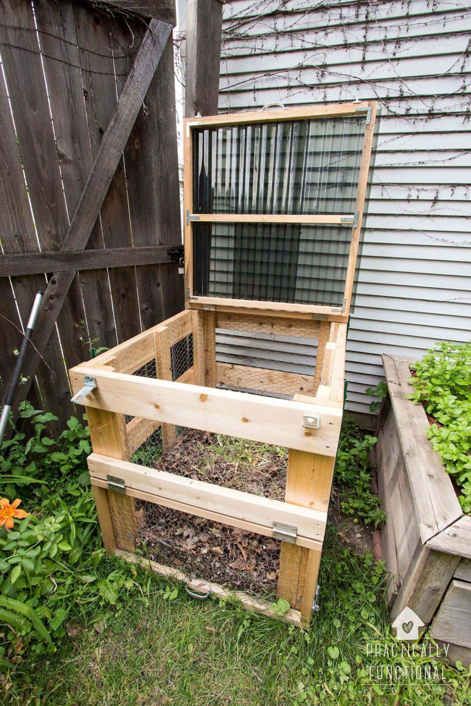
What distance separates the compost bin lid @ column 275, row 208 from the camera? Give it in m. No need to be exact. 1.8 meters
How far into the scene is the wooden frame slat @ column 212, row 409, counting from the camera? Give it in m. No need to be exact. 1.2 meters
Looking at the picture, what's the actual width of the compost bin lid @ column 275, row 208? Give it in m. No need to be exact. 0.9 meters
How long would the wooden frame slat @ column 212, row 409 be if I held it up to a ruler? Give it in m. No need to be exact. 0.8 meters
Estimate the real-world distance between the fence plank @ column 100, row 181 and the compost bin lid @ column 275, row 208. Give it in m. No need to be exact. 0.8 meters
